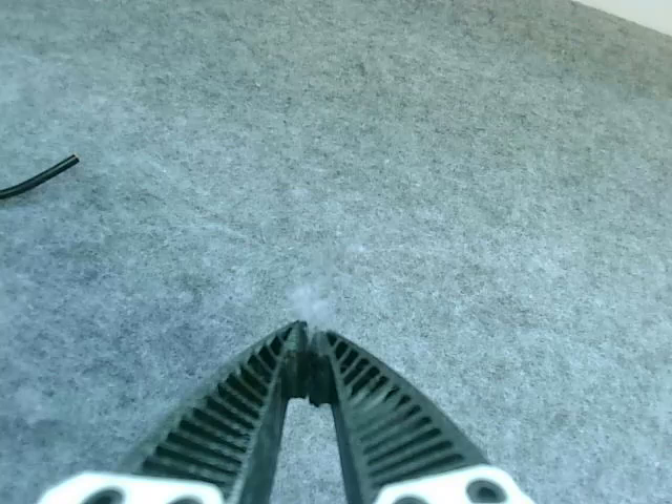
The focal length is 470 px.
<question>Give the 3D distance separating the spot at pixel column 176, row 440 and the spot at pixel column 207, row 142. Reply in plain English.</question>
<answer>The distance is about 166 millimeters.</answer>
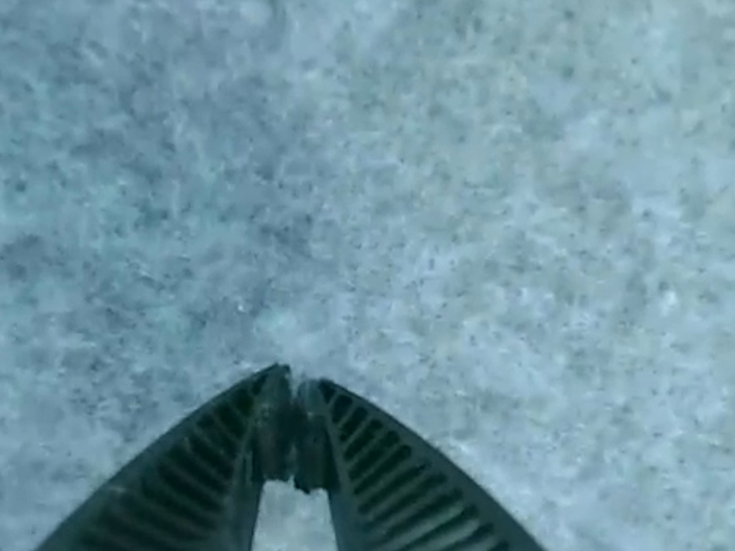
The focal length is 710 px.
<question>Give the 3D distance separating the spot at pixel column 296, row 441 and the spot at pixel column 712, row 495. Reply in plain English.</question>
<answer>The distance is about 83 millimeters.</answer>
